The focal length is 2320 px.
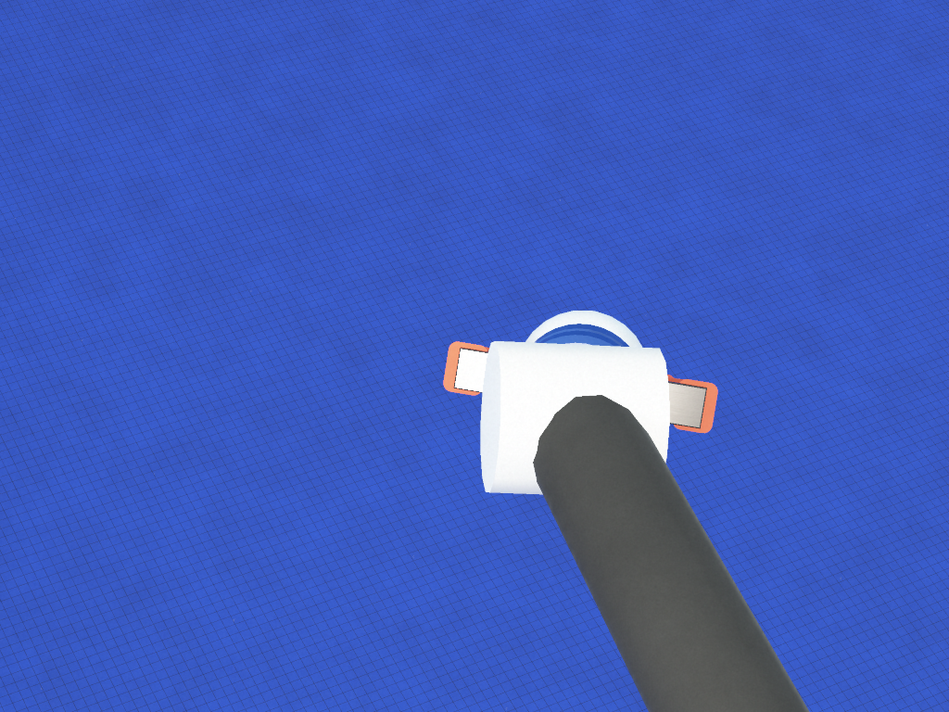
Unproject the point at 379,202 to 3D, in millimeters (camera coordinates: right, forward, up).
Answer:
(-108, 2646, 175)

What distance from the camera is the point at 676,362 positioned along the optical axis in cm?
253.5

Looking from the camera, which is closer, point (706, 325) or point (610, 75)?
point (706, 325)

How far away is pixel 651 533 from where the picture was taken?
75.7 cm

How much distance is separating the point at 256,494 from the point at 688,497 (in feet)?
1.465

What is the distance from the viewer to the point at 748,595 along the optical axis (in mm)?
2334

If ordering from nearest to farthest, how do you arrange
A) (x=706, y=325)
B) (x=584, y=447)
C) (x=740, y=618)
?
(x=740, y=618)
(x=584, y=447)
(x=706, y=325)

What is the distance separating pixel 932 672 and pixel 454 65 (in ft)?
3.184

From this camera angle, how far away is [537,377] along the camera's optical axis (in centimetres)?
83.1

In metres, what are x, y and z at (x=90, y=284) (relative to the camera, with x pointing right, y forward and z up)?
(-0.415, 2.509, 0.078)

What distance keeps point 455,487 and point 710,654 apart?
168.2 centimetres

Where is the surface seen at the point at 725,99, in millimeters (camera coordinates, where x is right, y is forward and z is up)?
(306, 2837, 313)

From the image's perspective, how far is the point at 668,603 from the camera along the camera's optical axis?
728 mm

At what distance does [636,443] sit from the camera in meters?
0.807

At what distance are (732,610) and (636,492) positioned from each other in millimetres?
68

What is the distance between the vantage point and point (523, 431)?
2.713 feet

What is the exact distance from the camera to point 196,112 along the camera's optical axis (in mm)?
2709

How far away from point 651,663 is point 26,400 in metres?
1.752

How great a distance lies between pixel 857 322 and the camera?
8.562 feet

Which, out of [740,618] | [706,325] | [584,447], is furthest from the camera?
[706,325]

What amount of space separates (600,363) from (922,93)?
2.139m

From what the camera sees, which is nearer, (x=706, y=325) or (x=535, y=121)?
(x=706, y=325)
